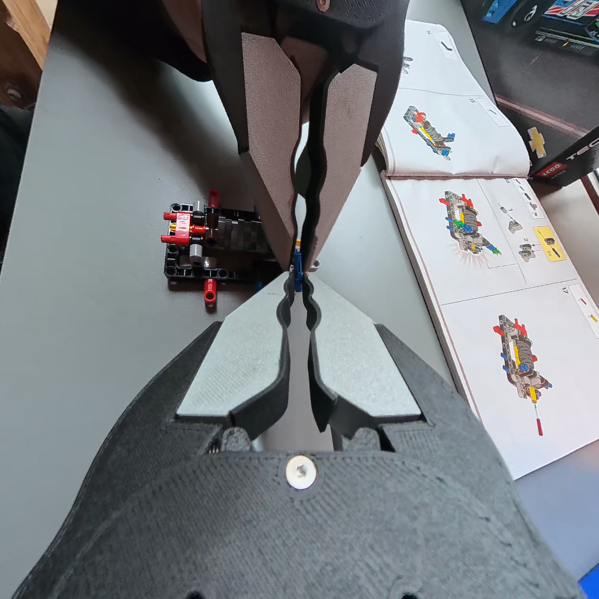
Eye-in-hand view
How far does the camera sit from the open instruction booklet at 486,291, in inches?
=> 8.9
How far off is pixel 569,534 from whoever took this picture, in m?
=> 0.182
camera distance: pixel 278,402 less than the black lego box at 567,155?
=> yes
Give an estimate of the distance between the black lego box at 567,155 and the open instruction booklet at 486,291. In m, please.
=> 0.188
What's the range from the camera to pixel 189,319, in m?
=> 0.166
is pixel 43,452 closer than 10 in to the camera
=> yes
